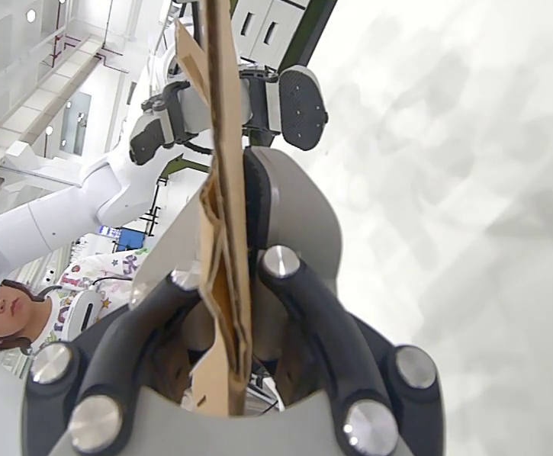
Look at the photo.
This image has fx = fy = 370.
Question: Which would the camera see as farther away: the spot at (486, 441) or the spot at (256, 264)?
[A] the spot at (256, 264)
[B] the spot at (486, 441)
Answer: [B]

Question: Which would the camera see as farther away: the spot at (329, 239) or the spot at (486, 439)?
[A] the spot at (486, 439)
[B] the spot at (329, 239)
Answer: [A]

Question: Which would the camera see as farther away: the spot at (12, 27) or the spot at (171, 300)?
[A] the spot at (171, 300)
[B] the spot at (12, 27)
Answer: [B]

